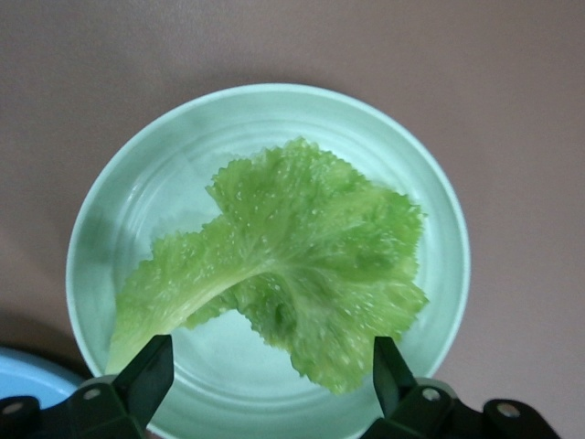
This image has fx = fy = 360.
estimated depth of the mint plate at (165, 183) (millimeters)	171
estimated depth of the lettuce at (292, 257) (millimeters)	175
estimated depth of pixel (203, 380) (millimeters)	201
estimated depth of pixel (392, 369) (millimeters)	122
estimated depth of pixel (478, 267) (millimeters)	215
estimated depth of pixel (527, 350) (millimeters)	235
